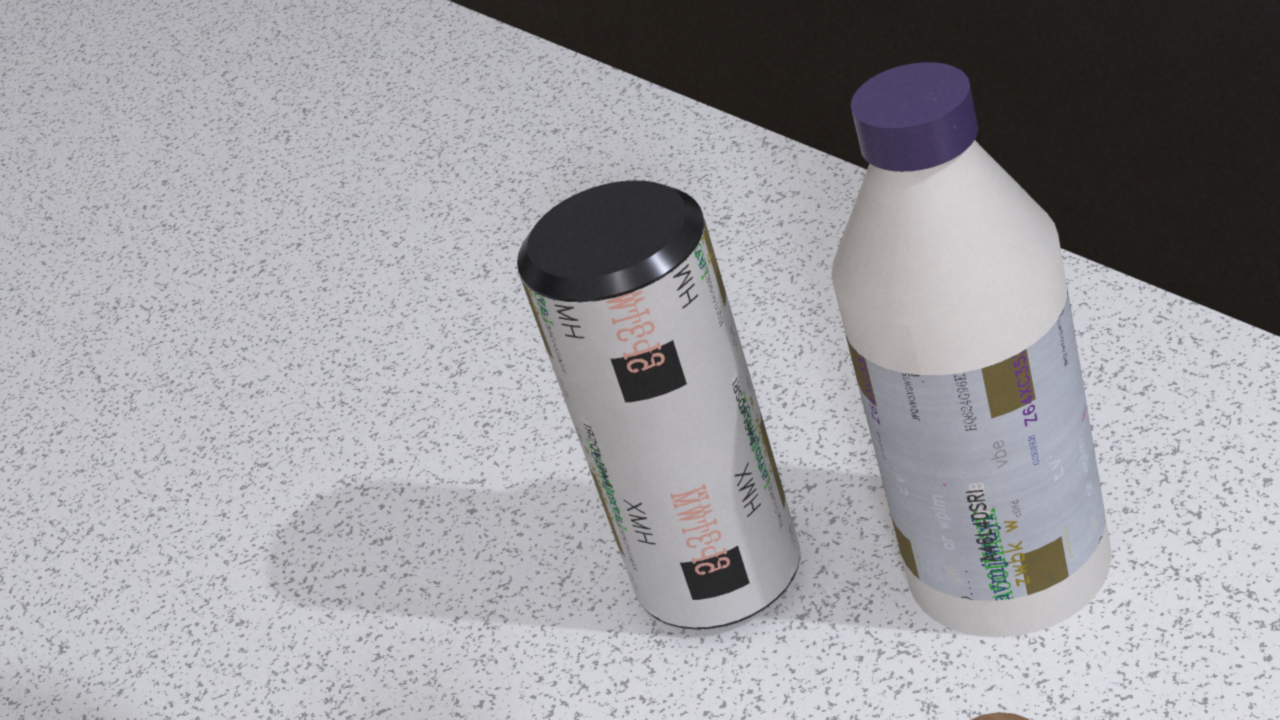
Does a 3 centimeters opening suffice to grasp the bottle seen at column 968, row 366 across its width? no
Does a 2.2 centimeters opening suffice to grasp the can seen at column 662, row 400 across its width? no
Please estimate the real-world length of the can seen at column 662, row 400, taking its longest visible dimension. roughly 13.9 centimeters
